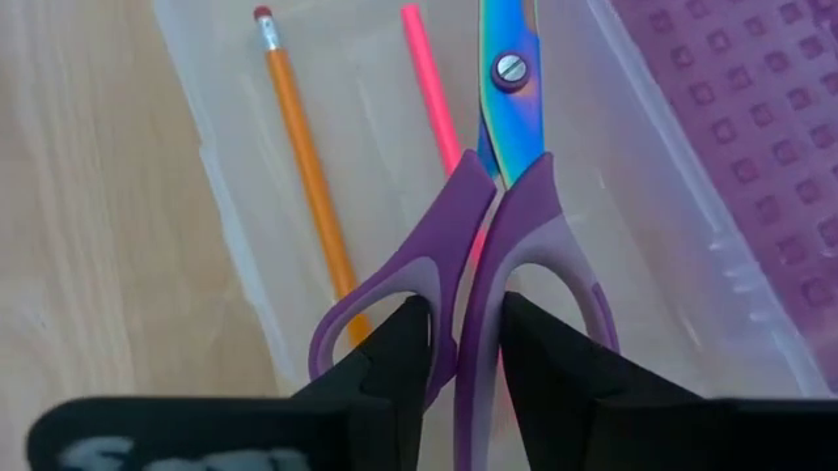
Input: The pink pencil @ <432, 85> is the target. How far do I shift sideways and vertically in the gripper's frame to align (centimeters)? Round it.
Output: Left: 1 cm, then up: 5 cm.
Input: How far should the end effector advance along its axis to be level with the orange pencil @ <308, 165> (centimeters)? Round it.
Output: About 6 cm.
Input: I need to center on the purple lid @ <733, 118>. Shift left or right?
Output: Right.
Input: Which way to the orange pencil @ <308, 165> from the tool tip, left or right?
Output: Left.
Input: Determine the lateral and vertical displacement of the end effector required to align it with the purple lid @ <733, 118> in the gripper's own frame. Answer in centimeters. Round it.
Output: Right: 11 cm, then up: 4 cm.
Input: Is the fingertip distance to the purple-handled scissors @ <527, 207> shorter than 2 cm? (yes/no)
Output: No.
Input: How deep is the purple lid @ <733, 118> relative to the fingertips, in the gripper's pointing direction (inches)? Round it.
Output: About 3 in.
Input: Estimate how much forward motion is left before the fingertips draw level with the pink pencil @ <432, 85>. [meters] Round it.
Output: About 0.08 m.
